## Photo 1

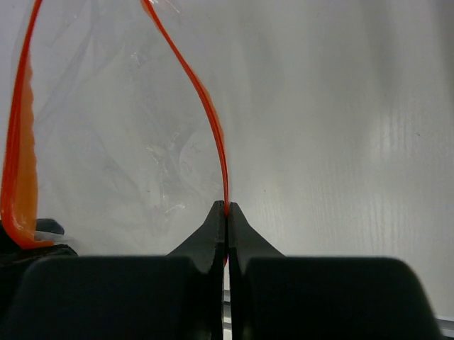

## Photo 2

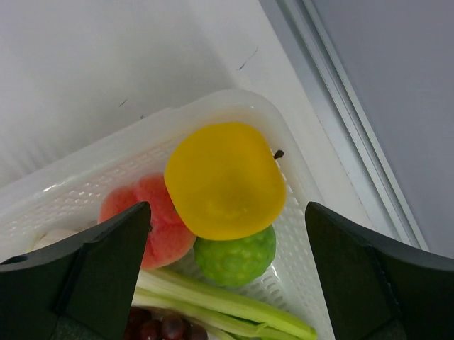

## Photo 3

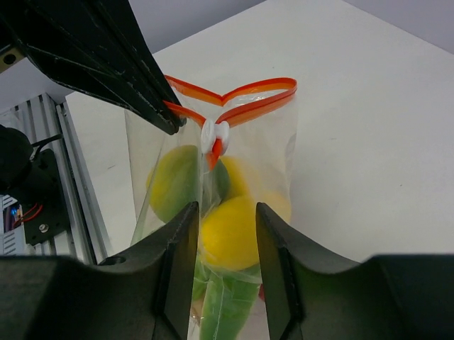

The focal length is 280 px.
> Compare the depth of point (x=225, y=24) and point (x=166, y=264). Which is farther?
Point (x=225, y=24)
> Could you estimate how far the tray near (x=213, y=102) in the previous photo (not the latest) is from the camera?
Approximately 171 millimetres
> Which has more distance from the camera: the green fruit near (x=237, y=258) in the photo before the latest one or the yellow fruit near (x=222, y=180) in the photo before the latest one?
The green fruit
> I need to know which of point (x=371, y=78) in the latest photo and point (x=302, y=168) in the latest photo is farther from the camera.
Point (x=371, y=78) in the latest photo
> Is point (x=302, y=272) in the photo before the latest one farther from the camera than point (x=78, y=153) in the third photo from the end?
Nope
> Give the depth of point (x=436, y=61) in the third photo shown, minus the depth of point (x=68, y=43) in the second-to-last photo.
270 millimetres
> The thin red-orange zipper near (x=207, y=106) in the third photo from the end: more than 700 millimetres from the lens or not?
Nope
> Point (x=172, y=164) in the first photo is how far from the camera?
Approximately 348 millimetres
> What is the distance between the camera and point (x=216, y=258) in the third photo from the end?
Approximately 78 millimetres
